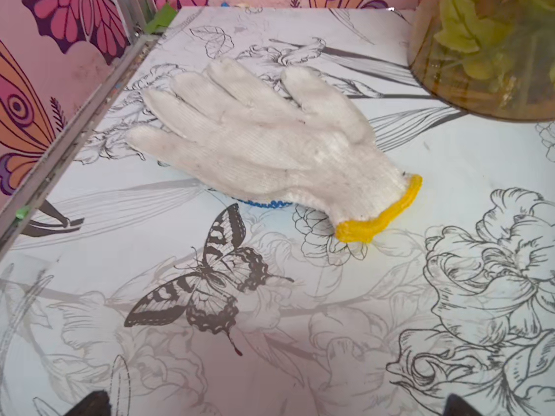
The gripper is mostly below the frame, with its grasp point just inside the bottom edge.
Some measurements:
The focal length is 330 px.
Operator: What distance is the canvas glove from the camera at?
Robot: 22.7 cm
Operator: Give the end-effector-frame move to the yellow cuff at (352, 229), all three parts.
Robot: 3.8 cm to the right; 1.0 cm up; 8.7 cm forward
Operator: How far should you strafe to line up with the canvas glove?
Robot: 0.5 cm to the left
